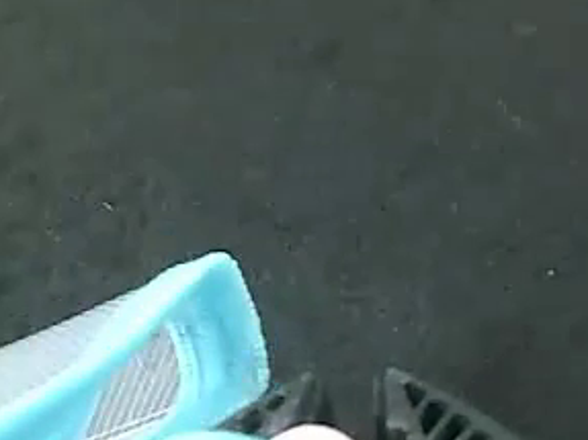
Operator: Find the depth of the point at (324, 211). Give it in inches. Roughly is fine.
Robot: That's 11 in.
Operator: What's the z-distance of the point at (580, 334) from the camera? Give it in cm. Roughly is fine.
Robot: Somewhere near 25 cm.
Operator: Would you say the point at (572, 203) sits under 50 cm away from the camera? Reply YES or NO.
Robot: YES
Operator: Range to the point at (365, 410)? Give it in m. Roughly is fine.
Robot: I'd say 0.25 m.
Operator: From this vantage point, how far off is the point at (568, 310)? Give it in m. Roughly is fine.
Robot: Roughly 0.25 m from the viewpoint.
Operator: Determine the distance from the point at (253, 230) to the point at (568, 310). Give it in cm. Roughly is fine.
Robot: About 10 cm.
